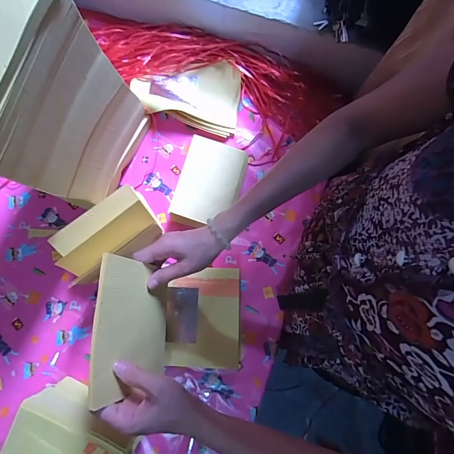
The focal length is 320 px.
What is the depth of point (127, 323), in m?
0.411
